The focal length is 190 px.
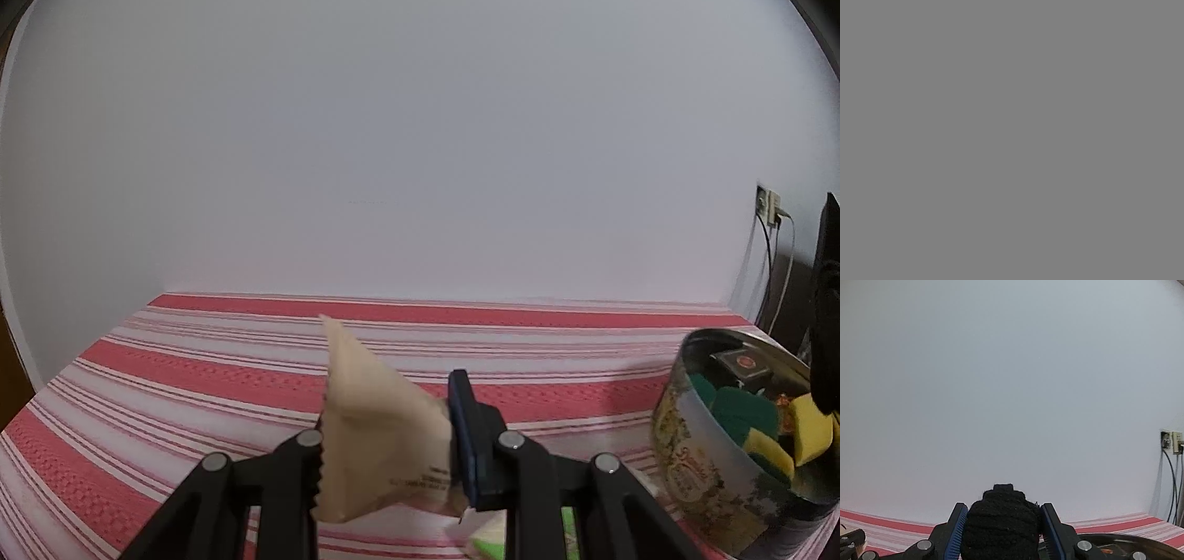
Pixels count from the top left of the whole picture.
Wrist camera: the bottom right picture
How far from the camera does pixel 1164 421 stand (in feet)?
1.986

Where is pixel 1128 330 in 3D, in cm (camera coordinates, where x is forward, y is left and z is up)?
(64.6, -47.6, 39.4)

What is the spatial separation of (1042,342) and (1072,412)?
0.234 meters

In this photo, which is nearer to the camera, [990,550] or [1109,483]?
[990,550]

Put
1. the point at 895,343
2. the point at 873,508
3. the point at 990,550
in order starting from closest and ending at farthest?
the point at 990,550
the point at 873,508
the point at 895,343

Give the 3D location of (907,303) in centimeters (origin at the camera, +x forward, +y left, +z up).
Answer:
(53.9, 35.8, 44.4)

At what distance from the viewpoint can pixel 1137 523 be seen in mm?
443

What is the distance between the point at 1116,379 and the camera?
59.4 cm

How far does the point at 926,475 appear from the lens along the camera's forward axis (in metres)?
0.476

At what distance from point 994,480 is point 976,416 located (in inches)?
6.97

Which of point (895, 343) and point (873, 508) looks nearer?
point (873, 508)

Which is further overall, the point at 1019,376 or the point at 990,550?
the point at 1019,376

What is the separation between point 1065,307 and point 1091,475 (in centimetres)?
58.3

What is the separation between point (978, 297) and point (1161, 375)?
77.4 centimetres

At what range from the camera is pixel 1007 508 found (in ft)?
0.332

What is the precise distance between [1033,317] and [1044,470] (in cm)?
48.3

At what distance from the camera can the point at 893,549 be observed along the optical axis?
290mm

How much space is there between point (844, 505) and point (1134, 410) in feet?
3.439

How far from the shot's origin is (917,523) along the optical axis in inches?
17.71

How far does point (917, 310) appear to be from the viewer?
21.26 inches

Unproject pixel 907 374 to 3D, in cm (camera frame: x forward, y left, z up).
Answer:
(50.7, 30.0, 14.5)

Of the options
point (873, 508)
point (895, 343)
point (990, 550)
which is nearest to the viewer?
point (990, 550)

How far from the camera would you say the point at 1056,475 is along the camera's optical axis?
0.519 m
